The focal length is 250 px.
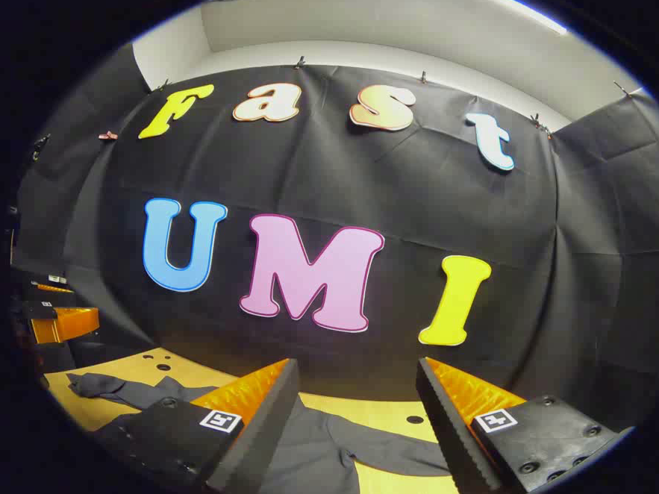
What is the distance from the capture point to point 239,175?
63.7 cm

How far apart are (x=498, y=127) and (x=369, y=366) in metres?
1.034

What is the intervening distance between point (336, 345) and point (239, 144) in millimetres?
733

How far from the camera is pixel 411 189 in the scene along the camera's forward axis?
0.600 meters

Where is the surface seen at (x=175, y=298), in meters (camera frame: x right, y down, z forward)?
(-0.490, 0.172, 0.622)

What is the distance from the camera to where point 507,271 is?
575 millimetres

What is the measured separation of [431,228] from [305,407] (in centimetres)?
67.5

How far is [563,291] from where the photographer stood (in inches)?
19.11

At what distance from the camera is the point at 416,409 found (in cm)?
56.0

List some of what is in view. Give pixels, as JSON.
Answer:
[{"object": "white wall", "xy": [401, 29]}, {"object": "shirt", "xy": [319, 462]}]

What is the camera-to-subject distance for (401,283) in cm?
59.5

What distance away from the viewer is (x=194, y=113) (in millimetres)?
609

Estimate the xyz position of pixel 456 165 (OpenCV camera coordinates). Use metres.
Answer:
(0.363, -0.280, 0.596)

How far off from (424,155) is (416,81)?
0.417 m

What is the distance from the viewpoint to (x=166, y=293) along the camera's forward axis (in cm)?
61.5
